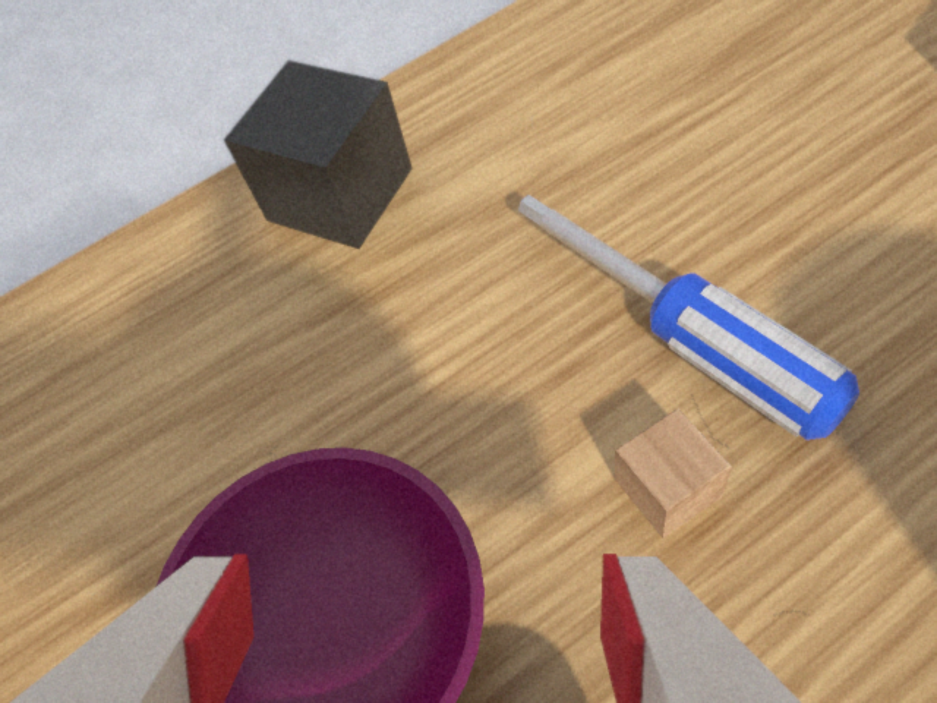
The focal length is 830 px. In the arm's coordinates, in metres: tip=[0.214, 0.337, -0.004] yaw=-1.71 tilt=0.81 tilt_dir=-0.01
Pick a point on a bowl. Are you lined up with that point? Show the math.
Bowl: at (347, 580)
Spot straight below the gripper: (462, 648)
Error right in the image: about -0.032 m
Error up in the image: about 0.022 m
Image right, in the arm's axes = (cos(yaw), sin(yaw)) = (cos(-1.71), sin(-1.71)) = (-0.139, -0.990)
Image up, in the arm's axes = (-sin(yaw), cos(yaw)) = (0.990, -0.139)
Move = error right * image right + error up * image up = -0.032 * (-0.139, -0.990) + 0.022 * (0.990, -0.139) = (0.026, 0.029) m
Target = tip + move = (0.214, 0.337) + (0.026, 0.029) = (0.240, 0.366) m
Length of the move = sqrt(0.026^2 + 0.029^2) = 0.039 m
Lined up (within 0.02 m)? 0.039 >= 0.02, so no
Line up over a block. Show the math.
Block: at (322, 151)
Spot straight below the gripper: (462, 648)
Error right in the image: about -0.040 m
Error up in the image: about 0.140 m
Image right, in the arm's axes = (cos(yaw), sin(yaw)) = (cos(-1.71), sin(-1.71)) = (-0.139, -0.990)
Image up, in the arm's axes = (-sin(yaw), cos(yaw)) = (0.990, -0.139)
Move = error right * image right + error up * image up = -0.040 * (-0.139, -0.990) + 0.140 * (0.990, -0.139) = (0.144, 0.020) m
Target = tip + move = (0.214, 0.337) + (0.144, 0.020) = (0.358, 0.357) m
Length of the move = sqrt(0.144^2 + 0.020^2) = 0.145 m
Already lined up (within 0.02 m)? 0.145 >= 0.02, so no
